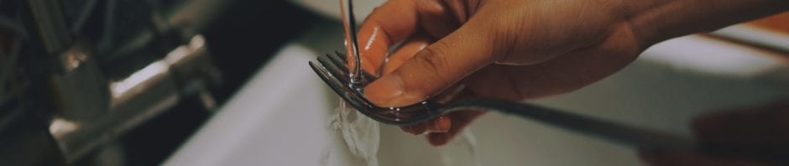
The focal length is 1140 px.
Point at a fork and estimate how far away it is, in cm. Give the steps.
Position in the image: (535, 112)
Opposite edges: (310, 65), (692, 146)
Size in pixels = sqrt((692 - 310)**2 + (146 - 65)**2) = 390 px
Actual size ~ 18.0 cm
Distance from the camera = focal length * actual size / size in pixels = 1140 * 18.0 / 390 = 52.6 cm
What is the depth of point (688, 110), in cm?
60.9
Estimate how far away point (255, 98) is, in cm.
61.7
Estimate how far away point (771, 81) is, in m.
0.58
